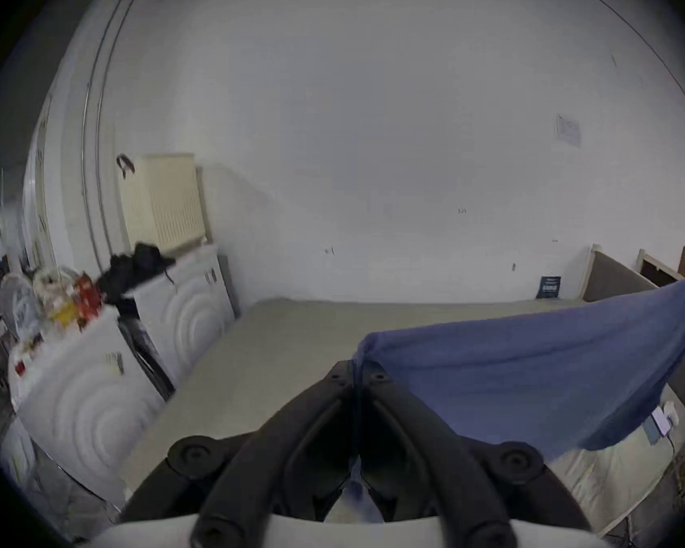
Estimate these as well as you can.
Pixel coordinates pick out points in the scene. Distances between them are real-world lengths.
Question: How far is the point at (297, 235) away from the point at (320, 122)? A rough figure will do. Tell me briefly.
Answer: 55 cm or so.

Question: The point at (257, 322): how much farther than the point at (180, 282)? A rough figure will do. Tell me briefly.
Answer: Looks like 20 cm.

Question: Please tell me the depth of the point at (320, 122) as seen from the camera. A rough figure will do. Tell me briefly.
Answer: About 88 cm from the camera.

